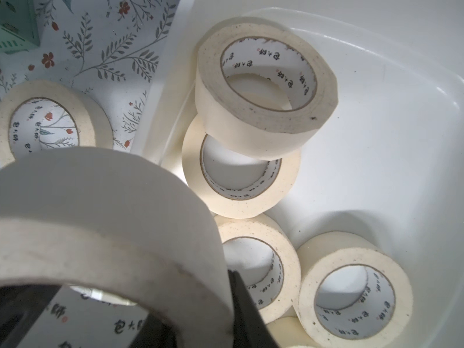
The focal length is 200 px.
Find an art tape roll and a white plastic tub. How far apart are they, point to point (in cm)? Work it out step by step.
Art tape roll: at (368, 324), depth ≈ 22.4 cm
White plastic tub: at (395, 178), depth ≈ 22.4 cm
Gap in the image plane ≈ 16.0 cm
Depth gap = 22.4 - 22.4 = 0.0 cm
Distance = √(gap in the image plane² + depth gap²) = √(16.0² + 0.0²) = 16.0 cm
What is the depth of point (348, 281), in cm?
24.5
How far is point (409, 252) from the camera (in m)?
0.234
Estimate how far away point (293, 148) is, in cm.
16.2
